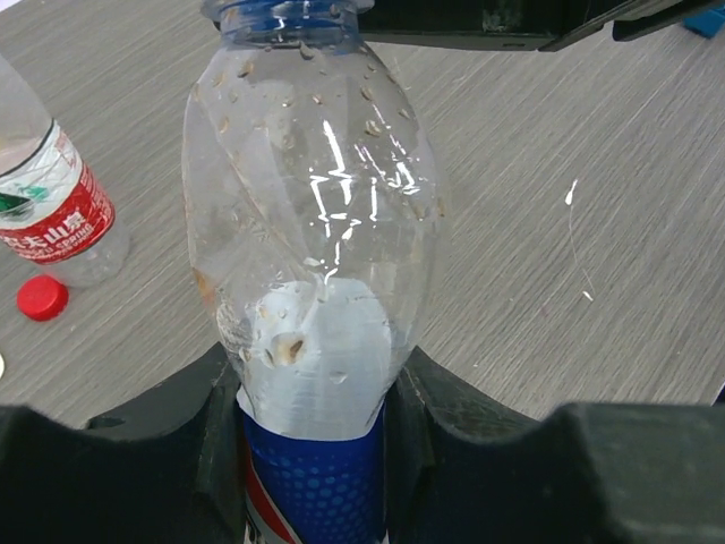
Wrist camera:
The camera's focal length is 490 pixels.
how much farther is the spot at pixel column 88, row 190 compared to the spot at pixel column 273, row 115
around 8.0 inches

Depth reading at the spot at pixel column 457, row 209?
around 15.1 inches

Which sits in front relative to the camera, the spot at pixel column 242, row 222 or the spot at pixel column 471, row 373?
the spot at pixel column 242, row 222

Depth of the spot at pixel column 343, row 306 from the viewer?
around 3.1 inches

Please tell me the depth of the spot at pixel column 711, row 127 as seen from the camera.
around 17.1 inches

